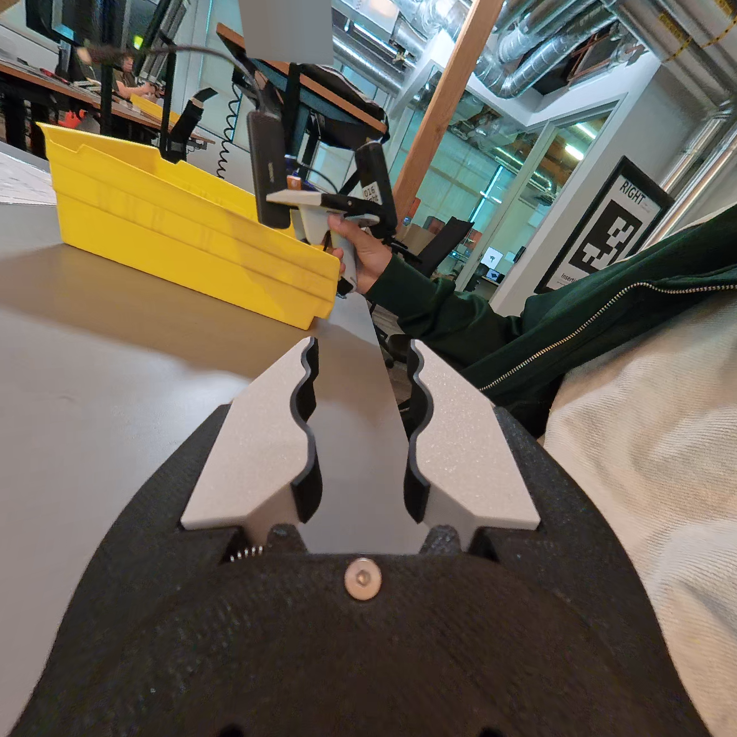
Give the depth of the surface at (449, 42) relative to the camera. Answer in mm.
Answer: 3206 mm
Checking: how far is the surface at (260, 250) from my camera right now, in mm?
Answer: 334 mm
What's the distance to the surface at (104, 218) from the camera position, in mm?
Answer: 306 mm
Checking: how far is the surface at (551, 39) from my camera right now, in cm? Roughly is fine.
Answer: 266 cm
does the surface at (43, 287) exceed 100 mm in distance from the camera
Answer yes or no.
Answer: yes
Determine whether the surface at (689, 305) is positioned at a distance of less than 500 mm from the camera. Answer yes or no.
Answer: yes
